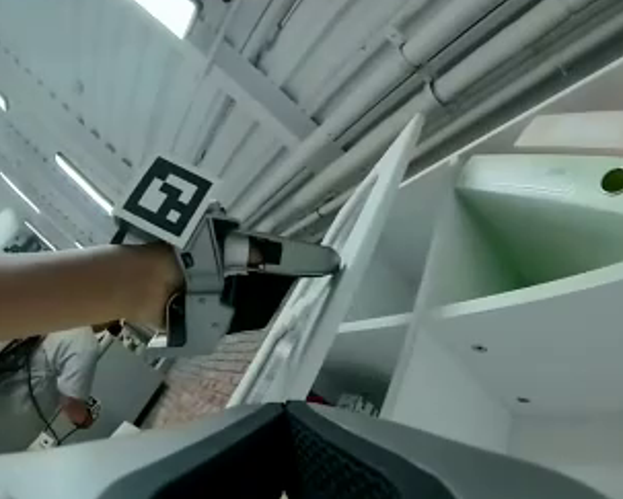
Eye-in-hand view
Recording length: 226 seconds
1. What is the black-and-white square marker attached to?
The grey hand-held gripper device
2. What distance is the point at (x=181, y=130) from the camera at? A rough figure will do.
86 inches
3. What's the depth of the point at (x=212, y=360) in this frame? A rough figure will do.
69 inches
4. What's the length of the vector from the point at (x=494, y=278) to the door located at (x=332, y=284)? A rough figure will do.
10 inches
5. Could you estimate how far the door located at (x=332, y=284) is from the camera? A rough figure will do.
11 inches
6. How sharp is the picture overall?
It is rather soft and a bit blurry, with little fine detail.
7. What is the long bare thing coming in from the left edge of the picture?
A person's arm
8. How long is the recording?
The recording is 226 seconds long.
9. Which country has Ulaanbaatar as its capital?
Mongolia
